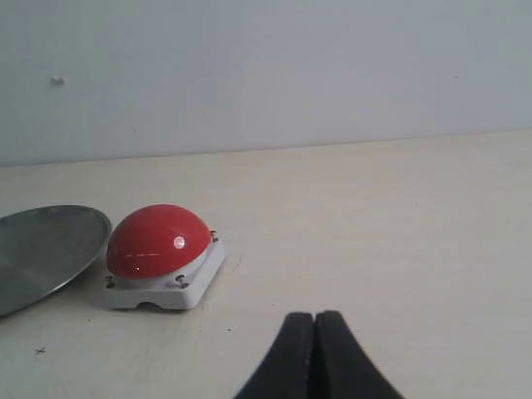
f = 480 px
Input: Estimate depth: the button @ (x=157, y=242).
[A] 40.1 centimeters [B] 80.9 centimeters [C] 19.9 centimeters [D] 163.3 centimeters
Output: [A]
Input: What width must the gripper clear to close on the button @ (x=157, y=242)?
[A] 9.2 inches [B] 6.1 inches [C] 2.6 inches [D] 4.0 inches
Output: [D]
